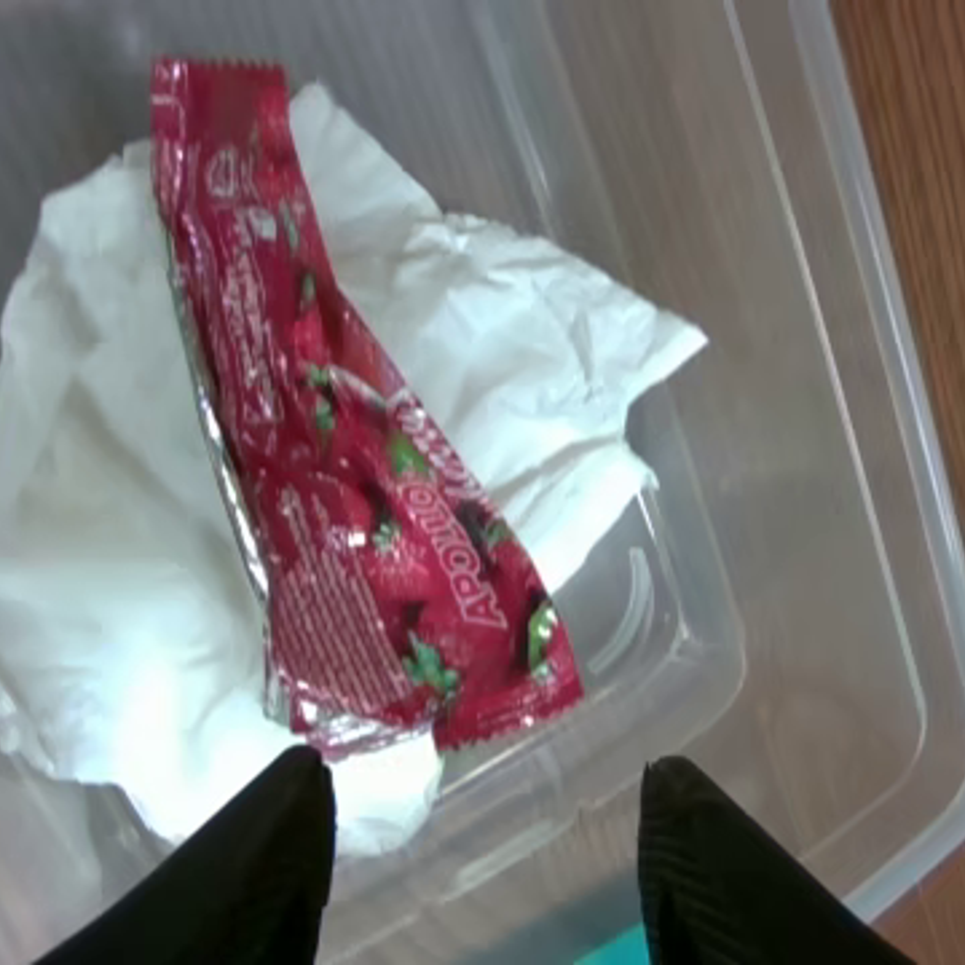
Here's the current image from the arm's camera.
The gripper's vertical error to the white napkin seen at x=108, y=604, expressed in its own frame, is 1.2 in down.
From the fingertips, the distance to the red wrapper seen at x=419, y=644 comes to 3.2 in.
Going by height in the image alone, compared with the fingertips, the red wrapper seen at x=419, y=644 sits higher.
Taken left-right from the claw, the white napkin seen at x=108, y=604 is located 3.1 in left.
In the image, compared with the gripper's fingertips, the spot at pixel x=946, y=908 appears lower.
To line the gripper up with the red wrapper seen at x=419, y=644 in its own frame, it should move 0.5 in left and 1.3 in down.
